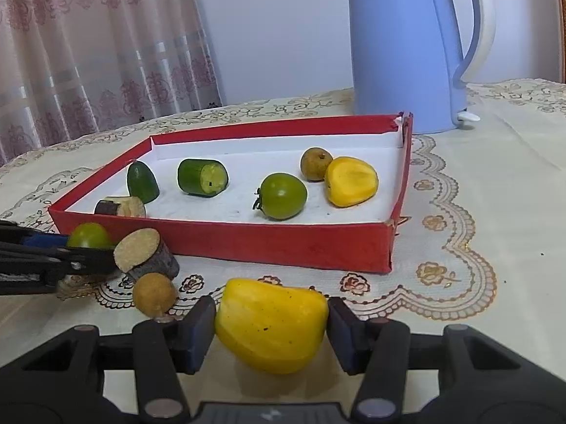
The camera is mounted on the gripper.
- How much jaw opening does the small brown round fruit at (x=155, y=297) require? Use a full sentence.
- Edge to edge, the small brown round fruit at (x=155, y=297) spans 24 mm.
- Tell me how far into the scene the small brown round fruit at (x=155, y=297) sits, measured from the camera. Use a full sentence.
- The camera is separated from the small brown round fruit at (x=155, y=297) by 189 mm.
